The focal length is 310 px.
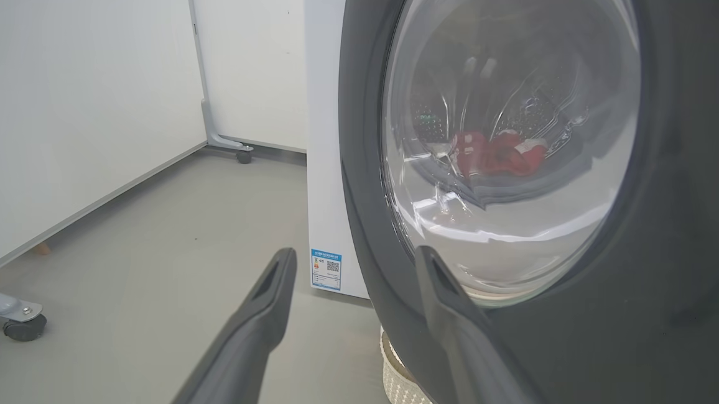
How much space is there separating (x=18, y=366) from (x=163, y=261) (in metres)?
0.295

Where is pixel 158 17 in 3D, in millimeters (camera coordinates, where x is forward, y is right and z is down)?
(809, -557, -513)

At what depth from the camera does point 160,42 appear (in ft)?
2.751

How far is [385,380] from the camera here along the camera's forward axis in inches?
17.42

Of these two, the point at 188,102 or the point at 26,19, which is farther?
the point at 188,102

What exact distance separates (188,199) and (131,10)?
1.710ft

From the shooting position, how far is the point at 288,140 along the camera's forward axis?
110.5cm

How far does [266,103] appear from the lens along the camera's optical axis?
104.7 centimetres

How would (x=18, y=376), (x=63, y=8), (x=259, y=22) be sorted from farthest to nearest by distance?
1. (x=259, y=22)
2. (x=63, y=8)
3. (x=18, y=376)

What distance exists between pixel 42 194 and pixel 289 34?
0.741m

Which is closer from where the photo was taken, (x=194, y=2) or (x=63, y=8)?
(x=63, y=8)

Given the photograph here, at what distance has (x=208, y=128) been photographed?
113.7 centimetres

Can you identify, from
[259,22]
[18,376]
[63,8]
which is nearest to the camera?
[18,376]

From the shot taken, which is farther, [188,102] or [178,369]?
[188,102]

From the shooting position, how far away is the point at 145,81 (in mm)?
816

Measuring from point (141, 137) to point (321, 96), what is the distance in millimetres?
716

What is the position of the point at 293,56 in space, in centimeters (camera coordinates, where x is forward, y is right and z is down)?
(93.8, -20.2, -45.0)

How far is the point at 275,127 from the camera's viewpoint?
3.576ft

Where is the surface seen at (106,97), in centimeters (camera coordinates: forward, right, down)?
(71.0, -61.9, -25.6)

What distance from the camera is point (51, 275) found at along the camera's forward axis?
2.031ft

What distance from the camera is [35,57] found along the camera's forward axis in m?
0.536

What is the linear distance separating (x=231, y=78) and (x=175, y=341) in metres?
0.846

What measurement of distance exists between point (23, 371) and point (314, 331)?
1.573ft
